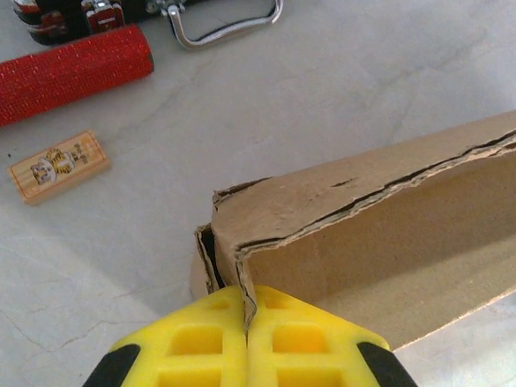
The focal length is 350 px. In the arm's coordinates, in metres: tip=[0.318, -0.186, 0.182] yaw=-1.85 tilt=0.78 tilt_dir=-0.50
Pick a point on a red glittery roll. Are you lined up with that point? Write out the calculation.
Red glittery roll: pixel (56, 78)
Spot straight below the gripper: (198, 293)
Offset right in the image ≈ -0.102 m
Offset up in the image ≈ 0.137 m
Image right, in the arm's axes = (cos(yaw), sin(yaw)) = (cos(-1.85), sin(-1.85)) = (-0.276, -0.961)
Image up, in the arm's axes = (-sin(yaw), cos(yaw)) = (0.961, -0.276)
Move = offset right × image right + offset up × image up = -0.102 × (-0.276, -0.961) + 0.137 × (0.961, -0.276) = (0.160, 0.060) m
Target = tip + move = (0.318, -0.186) + (0.160, 0.060) = (0.478, -0.126) m
Length of the move = √(0.160² + 0.060²) = 0.171 m
Lined up (within 0.02 m)? 0.171 ≥ 0.02, so no
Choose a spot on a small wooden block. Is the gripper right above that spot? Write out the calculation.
Small wooden block: pixel (58, 167)
Spot straight below the gripper: (198, 293)
Offset right in the image ≈ -0.099 m
Offset up in the image ≈ 0.084 m
Image right, in the arm's axes = (cos(yaw), sin(yaw)) = (cos(-1.85), sin(-1.85)) = (-0.276, -0.961)
Image up, in the arm's axes = (-sin(yaw), cos(yaw)) = (0.961, -0.276)
Move = offset right × image right + offset up × image up = -0.099 × (-0.276, -0.961) + 0.084 × (0.961, -0.276) = (0.108, 0.072) m
Target = tip + move = (0.318, -0.186) + (0.108, 0.072) = (0.426, -0.114) m
Length of the move = √(0.108² + 0.072²) = 0.130 m
Lined up (within 0.02 m)? 0.130 ≥ 0.02, so no
